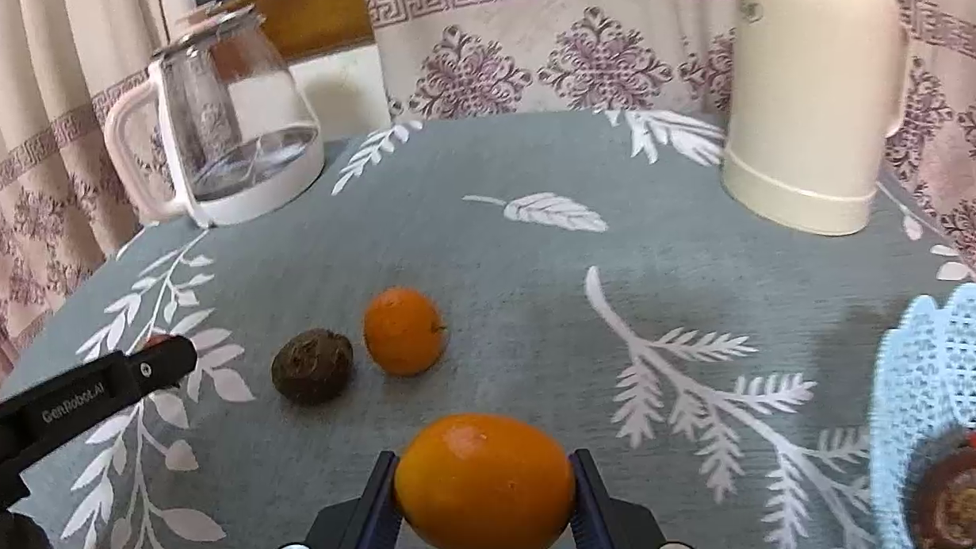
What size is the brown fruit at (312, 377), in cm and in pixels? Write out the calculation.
Actual span ≈ 3.8 cm
Edge pixels: (312, 328), (312, 406)
Span in pixels = 406 − 328 = 78 px
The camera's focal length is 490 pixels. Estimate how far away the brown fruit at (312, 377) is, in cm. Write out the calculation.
Distance = focal length × actual span ÷ span in pixels = 490 × 3.8 ÷ 78 = 23.9 cm
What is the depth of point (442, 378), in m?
0.226
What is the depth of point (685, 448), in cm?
17.6
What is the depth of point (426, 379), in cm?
22.7
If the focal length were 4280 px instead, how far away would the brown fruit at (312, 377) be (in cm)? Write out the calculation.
Distance = focal length × actual span ÷ span in pixels = 4280 × 3.8 ÷ 78 = 208.5 cm
